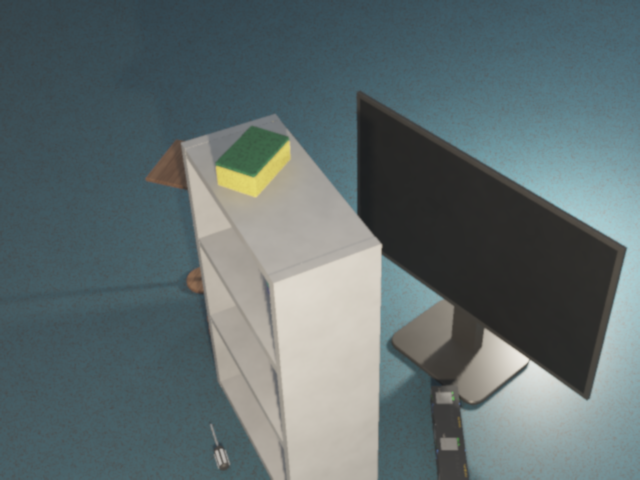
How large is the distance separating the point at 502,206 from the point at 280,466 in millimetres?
564

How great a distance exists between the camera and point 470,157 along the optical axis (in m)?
1.541

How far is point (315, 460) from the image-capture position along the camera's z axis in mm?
1495

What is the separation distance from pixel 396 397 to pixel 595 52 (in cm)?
127.3

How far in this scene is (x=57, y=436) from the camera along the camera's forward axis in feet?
5.628

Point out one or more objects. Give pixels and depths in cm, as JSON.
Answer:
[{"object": "screwdriver", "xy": [220, 455], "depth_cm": 165.4}]

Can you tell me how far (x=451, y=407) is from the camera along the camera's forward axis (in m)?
1.689

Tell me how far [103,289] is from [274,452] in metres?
0.549

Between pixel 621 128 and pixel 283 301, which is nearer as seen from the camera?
pixel 283 301

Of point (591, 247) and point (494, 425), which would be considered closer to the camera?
point (591, 247)

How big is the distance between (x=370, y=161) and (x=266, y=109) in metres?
0.737

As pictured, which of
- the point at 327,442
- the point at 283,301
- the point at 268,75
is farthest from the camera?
the point at 268,75

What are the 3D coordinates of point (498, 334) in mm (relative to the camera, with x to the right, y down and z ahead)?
(310, 164, 1706)

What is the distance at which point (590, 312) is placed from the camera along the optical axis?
1.493m

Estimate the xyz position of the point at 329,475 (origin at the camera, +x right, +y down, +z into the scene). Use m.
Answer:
(0.015, 0.369, 1.539)

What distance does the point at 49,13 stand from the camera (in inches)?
110.90

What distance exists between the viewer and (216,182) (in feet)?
4.469

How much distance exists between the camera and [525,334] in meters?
1.645
